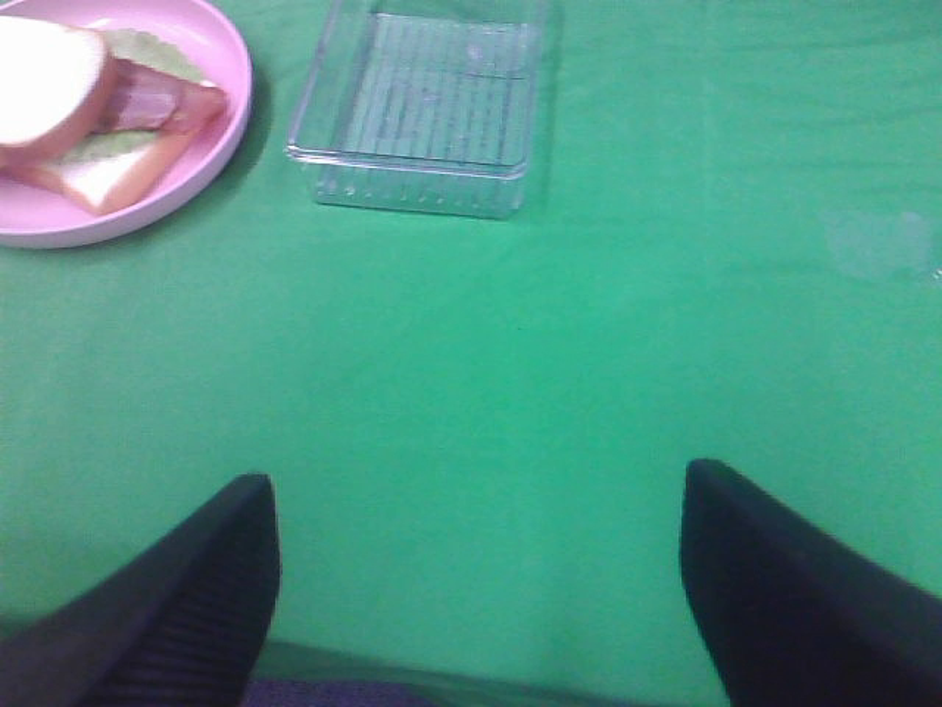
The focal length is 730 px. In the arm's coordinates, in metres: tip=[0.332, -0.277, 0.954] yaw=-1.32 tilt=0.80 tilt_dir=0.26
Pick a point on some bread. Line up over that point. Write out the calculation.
Bread: at (50, 111)
Spot straight below the gripper: (463, 615)
Gap right in the image ≈ -0.224 m
Gap up in the image ≈ 0.255 m
Image right, in the arm's axes = (cos(yaw), sin(yaw)) = (cos(-1.32), sin(-1.32)) = (0.248, -0.969)
Image up, in the arm's axes = (-sin(yaw), cos(yaw)) = (0.969, 0.248)
Move = gap right · image right + gap up · image up = -0.224 · (0.248, -0.969) + 0.255 · (0.969, 0.248) = (0.192, 0.280) m
New position = tip + move = (0.332, -0.277) + (0.192, 0.280) = (0.524, 0.003) m
Distance to move = √(0.192² + 0.280²) = 0.340 m
Already lined up (within 0.02 m)? 0.340 ≥ 0.02, so no
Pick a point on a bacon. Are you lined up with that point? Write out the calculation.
Bacon: at (149, 99)
Spot straight below the gripper: (463, 615)
Gap right in the image ≈ -0.185 m
Gap up in the image ≈ 0.284 m
Image right, in the arm's axes = (cos(yaw), sin(yaw)) = (cos(-1.32), sin(-1.32)) = (0.248, -0.969)
Image up, in the arm's axes = (-sin(yaw), cos(yaw)) = (0.969, 0.248)
Move = gap right · image right + gap up · image up = -0.185 · (0.248, -0.969) + 0.284 · (0.969, 0.248) = (0.229, 0.250) m
New position = tip + move = (0.332, -0.277) + (0.229, 0.250) = (0.561, -0.027) m
Distance to move = √(0.229² + 0.250²) = 0.339 m
Lined up (within 0.02 m)? 0.339 ≥ 0.02, so no
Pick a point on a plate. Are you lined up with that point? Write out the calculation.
Plate: at (37, 220)
Spot straight below the gripper: (463, 615)
Gap right in the image ≈ -0.244 m
Gap up in the image ≈ 0.213 m
Image right, in the arm's axes = (cos(yaw), sin(yaw)) = (cos(-1.32), sin(-1.32)) = (0.248, -0.969)
Image up, in the arm's axes = (-sin(yaw), cos(yaw)) = (0.969, 0.248)
Move = gap right · image right + gap up · image up = -0.244 · (0.248, -0.969) + 0.213 · (0.969, 0.248) = (0.146, 0.289) m
New position = tip + move = (0.332, -0.277) + (0.146, 0.289) = (0.478, 0.012) m
Distance to move = √(0.146² + 0.289²) = 0.324 m
Lined up (within 0.02 m)? 0.324 ≥ 0.02, so no
